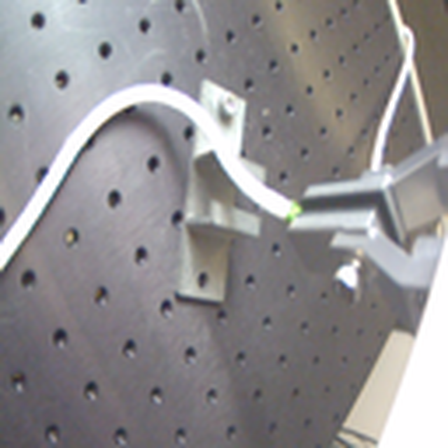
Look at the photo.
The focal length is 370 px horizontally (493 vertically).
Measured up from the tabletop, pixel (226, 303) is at 0.0 cm.
